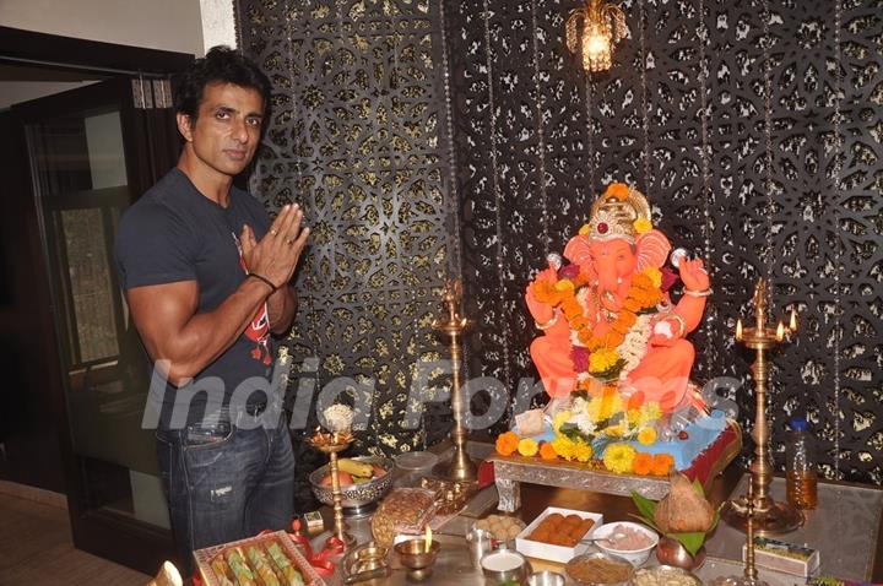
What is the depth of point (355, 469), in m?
2.828
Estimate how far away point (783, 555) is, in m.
2.109
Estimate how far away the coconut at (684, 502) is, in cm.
211.3
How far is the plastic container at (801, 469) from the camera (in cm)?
256.2
